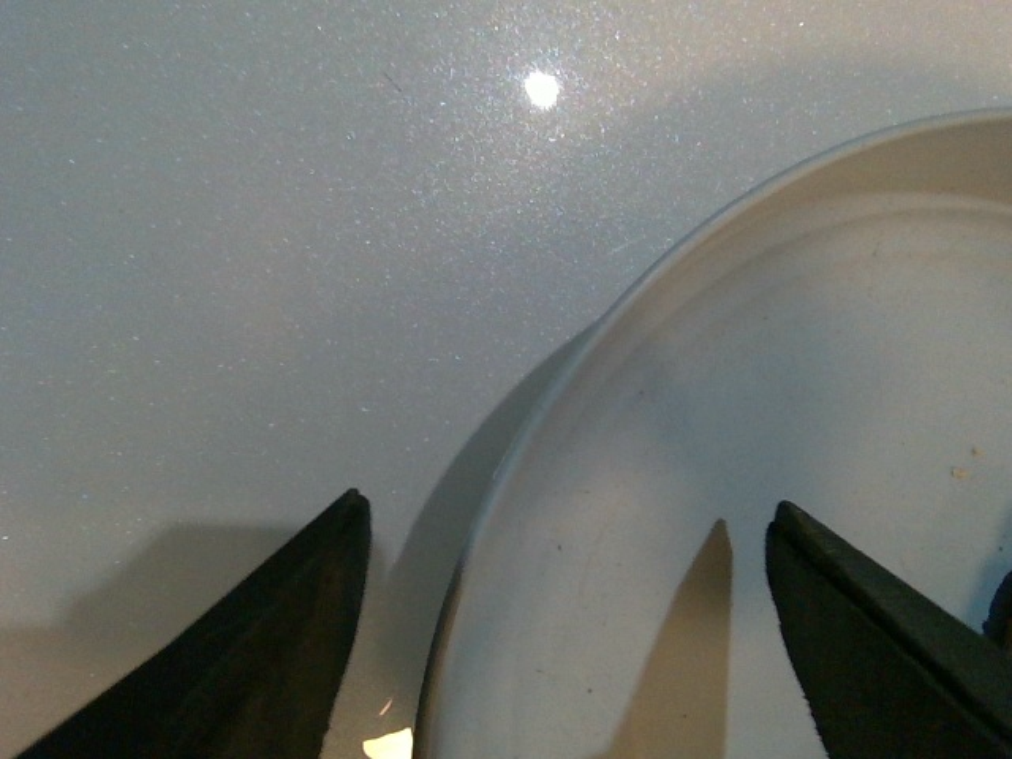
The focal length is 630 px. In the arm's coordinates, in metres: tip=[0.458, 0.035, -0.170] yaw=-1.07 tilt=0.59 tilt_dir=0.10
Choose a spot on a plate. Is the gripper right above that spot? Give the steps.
Plate: pixel (823, 348)
Spot straight below the gripper: (556, 519)
Gap right in the image ~ 0.049 m
Gap up in the image ~ 0.030 m
Image right, in the arm's axes = (cos(yaw), sin(yaw)) = (cos(-1.07), sin(-1.07)) = (0.480, -0.877)
Image up, in the arm's axes = (-sin(yaw), cos(yaw)) = (0.877, 0.480)
Move = gap right * image right + gap up * image up = 0.049 * (0.480, -0.877) + 0.030 * (0.877, 0.480) = (0.050, -0.029) m
Goal = tip + move = (0.458, 0.035) + (0.050, -0.029) = (0.508, 0.006) m
Length of the move = sqrt(0.050**2 + (-0.029)**2) = 0.058 m
Lined up (within 0.02 m)? 0.058 >= 0.02, so no
